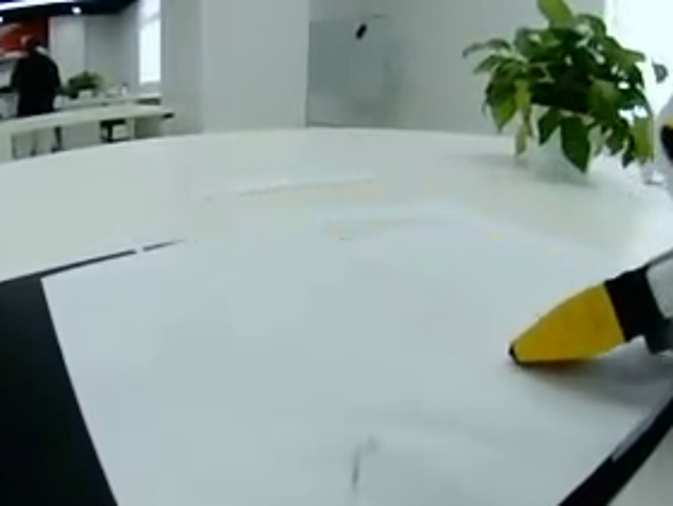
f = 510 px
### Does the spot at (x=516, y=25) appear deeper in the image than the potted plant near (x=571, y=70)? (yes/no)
Yes.

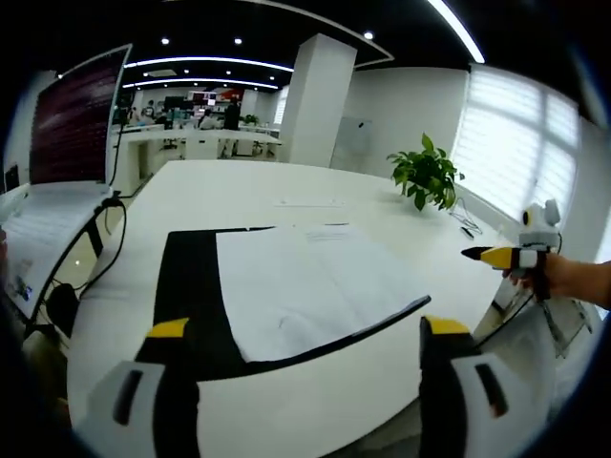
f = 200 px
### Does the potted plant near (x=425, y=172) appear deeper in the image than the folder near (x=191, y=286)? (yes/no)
Yes.

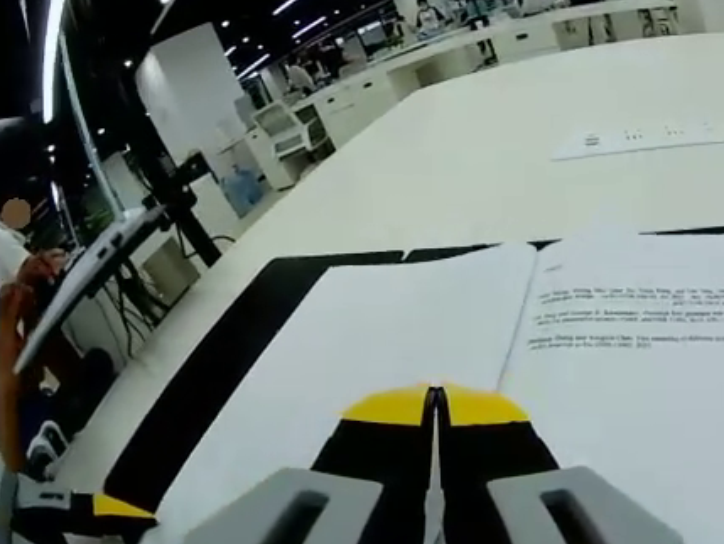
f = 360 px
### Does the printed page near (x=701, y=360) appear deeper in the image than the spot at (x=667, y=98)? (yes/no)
No.

